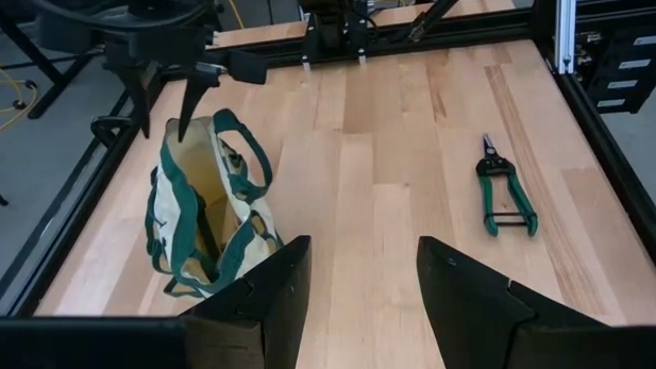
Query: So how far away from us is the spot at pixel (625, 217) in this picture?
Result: about 380 mm
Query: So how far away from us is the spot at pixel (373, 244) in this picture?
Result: about 415 mm
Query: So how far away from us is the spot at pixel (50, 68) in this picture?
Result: about 2584 mm
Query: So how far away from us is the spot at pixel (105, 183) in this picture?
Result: about 561 mm
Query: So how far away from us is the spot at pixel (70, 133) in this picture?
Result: about 2239 mm
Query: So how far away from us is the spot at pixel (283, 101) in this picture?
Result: about 623 mm
